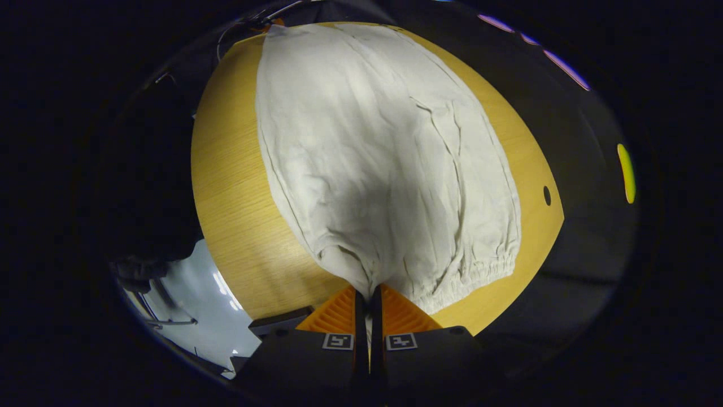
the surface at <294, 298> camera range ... 15.0 cm
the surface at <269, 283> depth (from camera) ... 14.7 cm
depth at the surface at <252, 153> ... 14.1 cm
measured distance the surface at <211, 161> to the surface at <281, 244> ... 13.0 cm
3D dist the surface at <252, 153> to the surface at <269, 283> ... 14.3 cm
